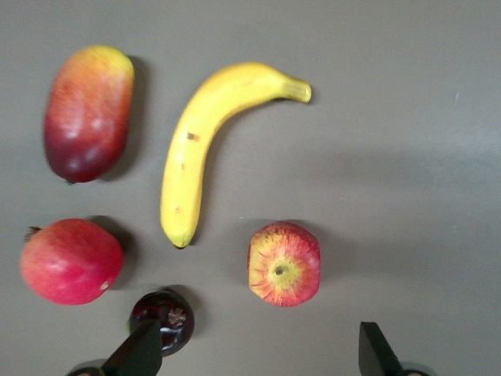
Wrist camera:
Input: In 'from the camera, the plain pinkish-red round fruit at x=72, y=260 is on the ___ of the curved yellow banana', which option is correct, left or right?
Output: left
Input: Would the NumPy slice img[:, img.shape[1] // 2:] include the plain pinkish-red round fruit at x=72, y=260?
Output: no
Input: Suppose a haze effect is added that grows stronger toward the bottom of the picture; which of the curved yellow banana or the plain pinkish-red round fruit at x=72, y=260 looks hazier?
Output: the plain pinkish-red round fruit
